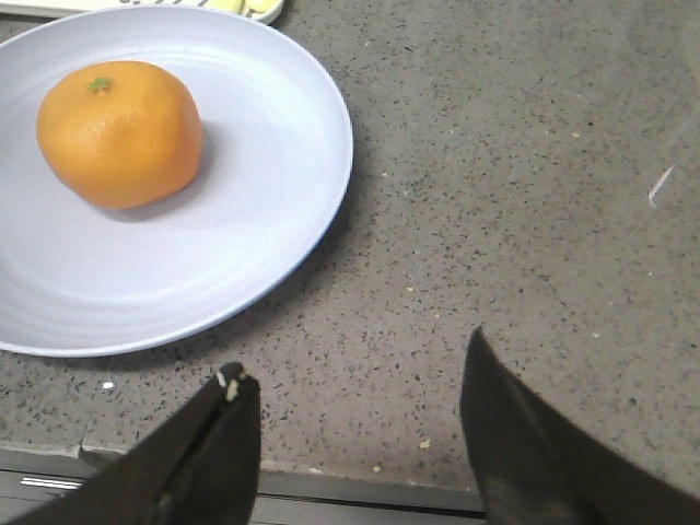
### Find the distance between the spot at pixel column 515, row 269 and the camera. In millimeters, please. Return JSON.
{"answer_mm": 271}

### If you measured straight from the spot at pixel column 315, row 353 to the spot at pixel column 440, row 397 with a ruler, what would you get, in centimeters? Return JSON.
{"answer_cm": 5.8}

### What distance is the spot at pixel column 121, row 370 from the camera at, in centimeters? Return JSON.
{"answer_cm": 24.0}

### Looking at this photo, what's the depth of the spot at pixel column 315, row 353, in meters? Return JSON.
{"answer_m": 0.245}

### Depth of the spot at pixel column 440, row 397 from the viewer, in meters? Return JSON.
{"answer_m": 0.235}

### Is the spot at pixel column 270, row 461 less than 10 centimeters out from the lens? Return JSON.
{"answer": false}

